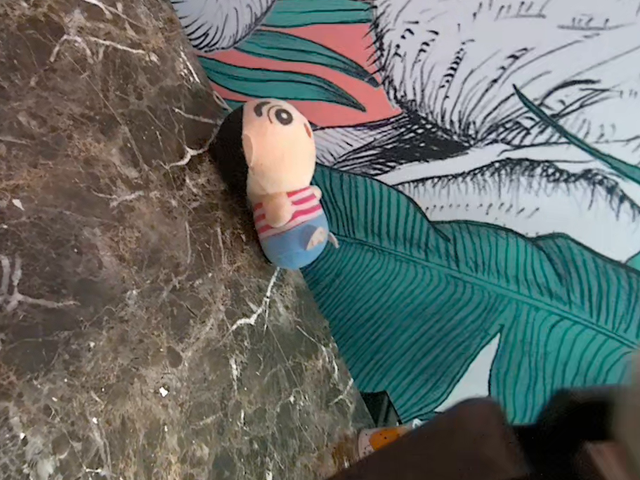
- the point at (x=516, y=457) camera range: 11.6 centimetres
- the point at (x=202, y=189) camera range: 47.6 centimetres
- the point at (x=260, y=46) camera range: 64.2 centimetres
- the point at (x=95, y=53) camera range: 39.4 centimetres
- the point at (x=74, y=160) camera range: 31.9 centimetres
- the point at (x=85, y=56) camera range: 37.8 centimetres
